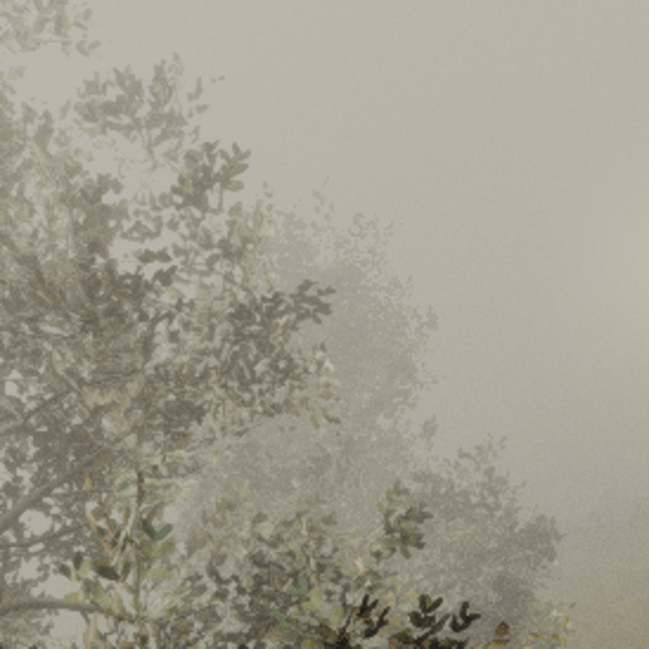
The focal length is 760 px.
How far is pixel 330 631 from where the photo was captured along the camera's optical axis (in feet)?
19.5

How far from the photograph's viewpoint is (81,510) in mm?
8297

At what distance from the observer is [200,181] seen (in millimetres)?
7881

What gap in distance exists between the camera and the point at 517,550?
18852 millimetres

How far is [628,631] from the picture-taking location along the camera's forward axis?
73.2ft

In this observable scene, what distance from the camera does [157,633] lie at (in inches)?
290

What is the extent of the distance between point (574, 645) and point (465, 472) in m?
8.14

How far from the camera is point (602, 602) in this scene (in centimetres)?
2810

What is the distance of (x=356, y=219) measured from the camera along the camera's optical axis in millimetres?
21768

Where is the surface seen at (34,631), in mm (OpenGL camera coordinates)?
(-3948, -4211, -9881)

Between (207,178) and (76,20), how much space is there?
1.87 m

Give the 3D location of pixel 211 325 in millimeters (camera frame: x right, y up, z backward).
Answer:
(-1330, -73, -8981)

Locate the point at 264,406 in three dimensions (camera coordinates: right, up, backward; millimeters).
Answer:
(-662, -940, -8210)

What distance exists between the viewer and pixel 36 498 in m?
7.97
